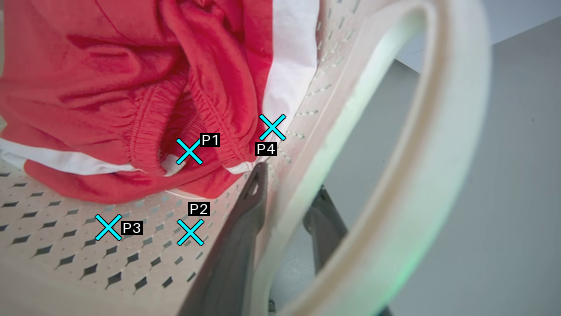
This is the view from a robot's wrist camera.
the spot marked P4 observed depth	16.1cm
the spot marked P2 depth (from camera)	17.0cm
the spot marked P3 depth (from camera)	15.8cm
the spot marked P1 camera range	17.2cm
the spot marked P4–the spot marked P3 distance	14.2cm
